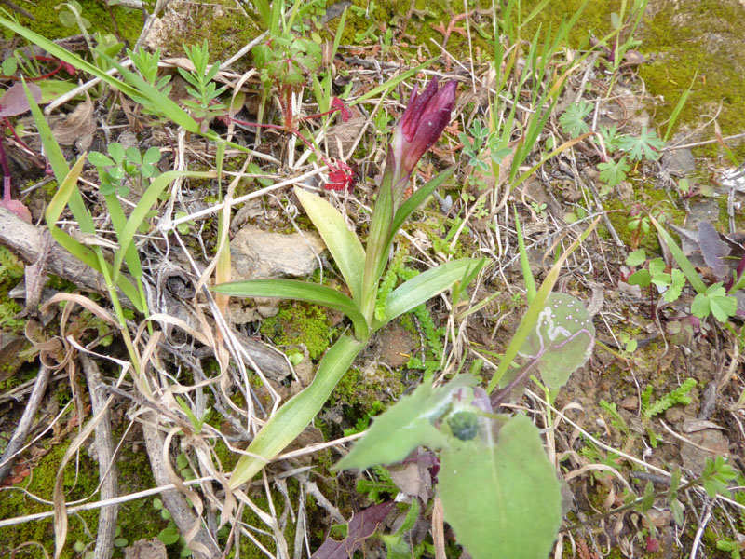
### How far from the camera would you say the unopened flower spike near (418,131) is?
~16.4 cm

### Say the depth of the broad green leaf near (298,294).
~17.1 cm

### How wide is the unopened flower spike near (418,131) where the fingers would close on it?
~1.3 cm

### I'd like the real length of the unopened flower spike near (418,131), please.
~4.2 cm

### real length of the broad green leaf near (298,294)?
~5.1 cm

